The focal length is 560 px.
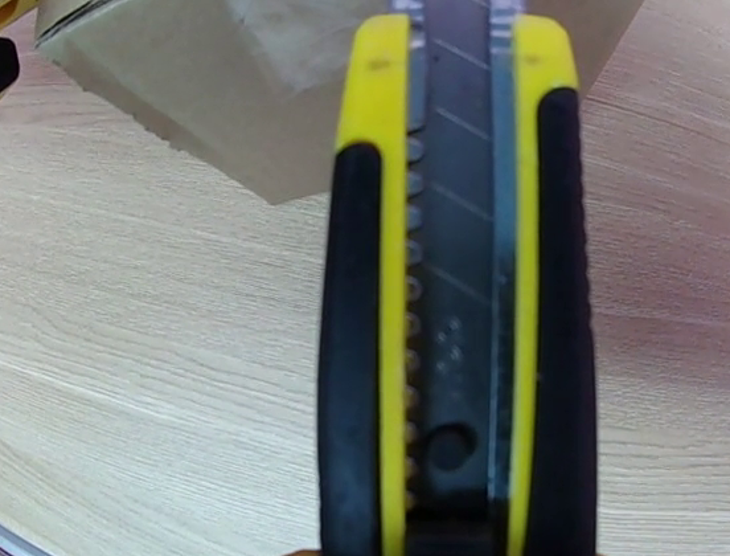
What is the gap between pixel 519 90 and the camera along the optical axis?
2.42 inches

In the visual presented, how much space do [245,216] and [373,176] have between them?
0.190m

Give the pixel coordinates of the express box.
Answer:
(258, 82)

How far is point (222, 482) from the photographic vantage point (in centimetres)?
23.6

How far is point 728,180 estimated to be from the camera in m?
0.220

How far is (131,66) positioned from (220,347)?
0.503 ft

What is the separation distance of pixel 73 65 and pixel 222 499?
0.198 meters

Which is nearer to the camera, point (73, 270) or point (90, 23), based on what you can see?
point (90, 23)

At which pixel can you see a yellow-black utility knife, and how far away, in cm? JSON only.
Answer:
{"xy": [452, 321], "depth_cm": 6.3}

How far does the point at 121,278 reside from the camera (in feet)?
0.817

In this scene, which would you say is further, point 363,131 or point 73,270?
point 73,270

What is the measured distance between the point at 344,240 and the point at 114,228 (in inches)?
8.92

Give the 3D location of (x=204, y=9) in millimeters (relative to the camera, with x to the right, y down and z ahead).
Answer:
(-32, -52, 95)

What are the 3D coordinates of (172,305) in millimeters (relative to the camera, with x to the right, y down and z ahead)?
(-89, 12, 245)

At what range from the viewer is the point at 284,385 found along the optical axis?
236 mm

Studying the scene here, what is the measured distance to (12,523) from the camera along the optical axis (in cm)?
24.8

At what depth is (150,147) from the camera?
25.3cm

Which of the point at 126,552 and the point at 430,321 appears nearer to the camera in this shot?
the point at 430,321

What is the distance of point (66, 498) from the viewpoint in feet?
0.803
